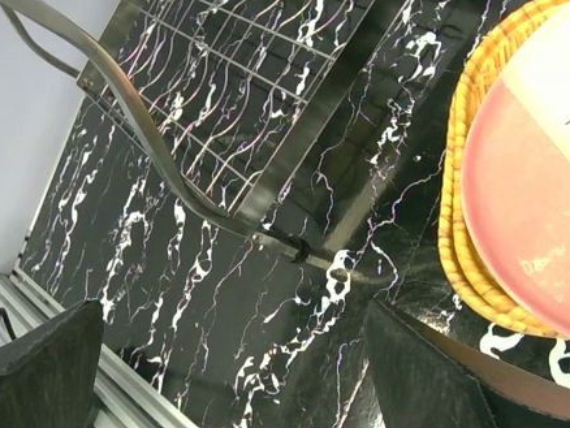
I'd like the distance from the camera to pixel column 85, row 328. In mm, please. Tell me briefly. Close to 125 mm.
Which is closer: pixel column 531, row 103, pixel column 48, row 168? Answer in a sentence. It looks like pixel column 531, row 103 is nearer.
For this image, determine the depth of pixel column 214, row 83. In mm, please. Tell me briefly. Somewhere near 586 mm.
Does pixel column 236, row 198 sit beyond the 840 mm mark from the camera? No.
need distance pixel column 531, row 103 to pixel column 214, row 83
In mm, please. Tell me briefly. Just about 370 mm.
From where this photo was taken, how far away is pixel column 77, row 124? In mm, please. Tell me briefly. Roughly 757 mm.
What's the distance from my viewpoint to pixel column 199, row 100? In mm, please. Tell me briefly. Maybe 594 mm.
